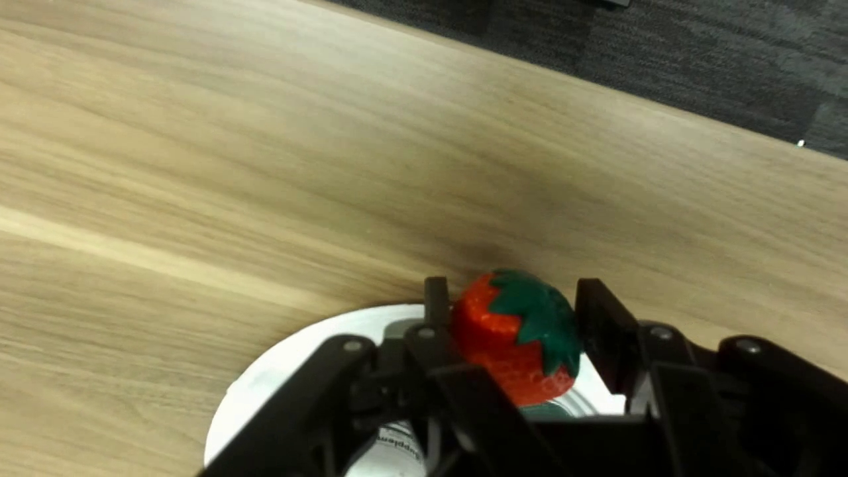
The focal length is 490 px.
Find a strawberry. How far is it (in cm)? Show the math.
Location: (517, 341)
Edges: (469, 285), (573, 382)
Apparent span = sqrt((573 - 469)**2 + (382 - 285)**2) = 142 px
Real span ~ 4.4 cm
Depth = focal length * real span / apparent span = 490 * 4.4 / 142 = 15.2 cm
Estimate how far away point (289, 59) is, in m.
0.190
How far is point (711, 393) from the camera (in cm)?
9.4
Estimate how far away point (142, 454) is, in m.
0.256
